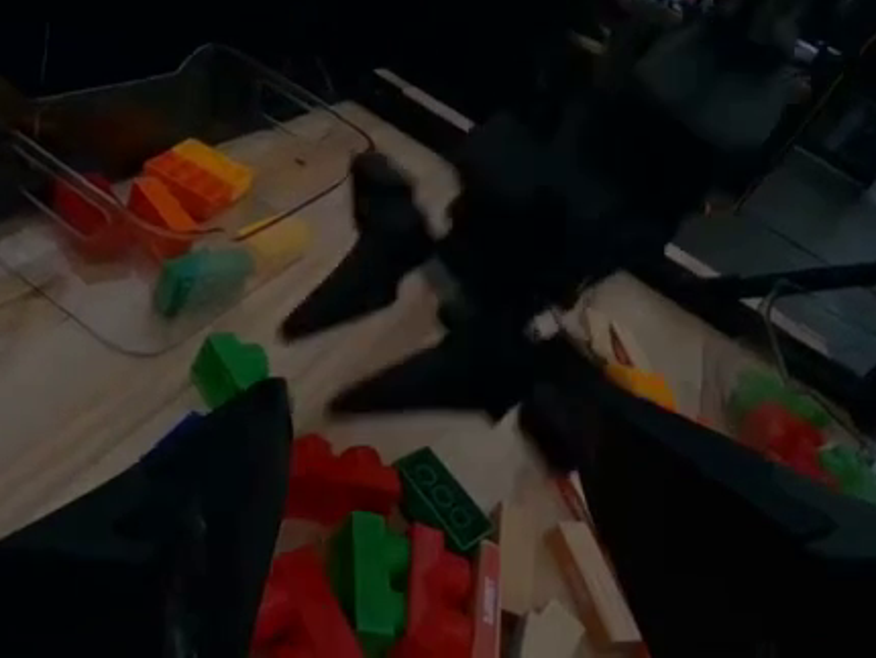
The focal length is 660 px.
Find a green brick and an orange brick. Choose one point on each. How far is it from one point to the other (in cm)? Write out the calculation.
Green brick: pixel (441, 506), depth ≈ 39.5 cm
Orange brick: pixel (151, 200), depth ≈ 49.2 cm
Offset across the image ≈ 28.5 cm
Depth offset = 49.2 - 39.5 = 9.7 cm
Straight-line distance = √(offset across the image² + depth offset²) = √(28.5² + 9.7²) = 30.1 cm
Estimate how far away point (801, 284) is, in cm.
78.0
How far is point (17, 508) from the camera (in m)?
0.320
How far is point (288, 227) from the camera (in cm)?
61.1
